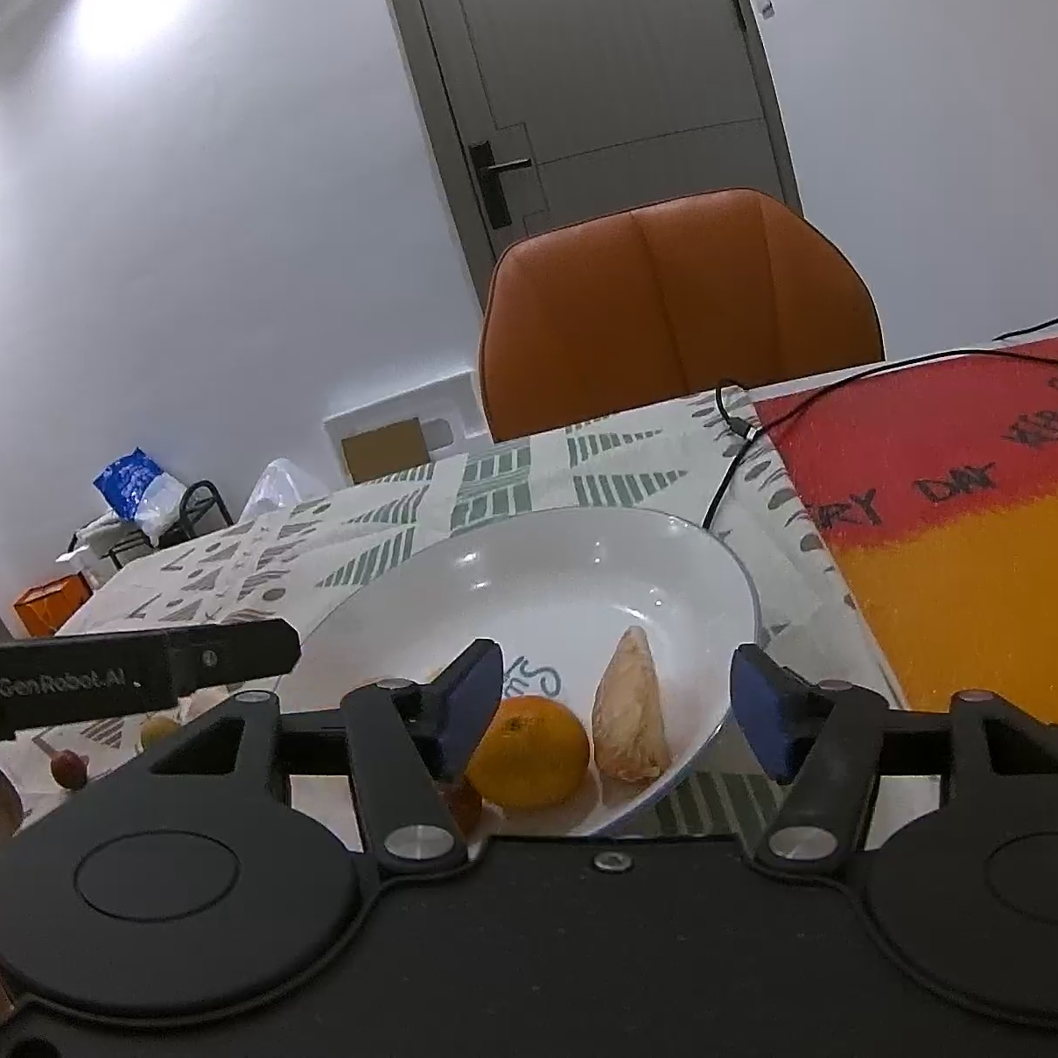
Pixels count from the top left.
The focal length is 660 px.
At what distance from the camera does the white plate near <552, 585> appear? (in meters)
0.317
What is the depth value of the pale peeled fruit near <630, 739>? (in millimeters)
195
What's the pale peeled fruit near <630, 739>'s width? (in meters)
0.022
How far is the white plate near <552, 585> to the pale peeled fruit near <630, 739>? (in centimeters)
13.1
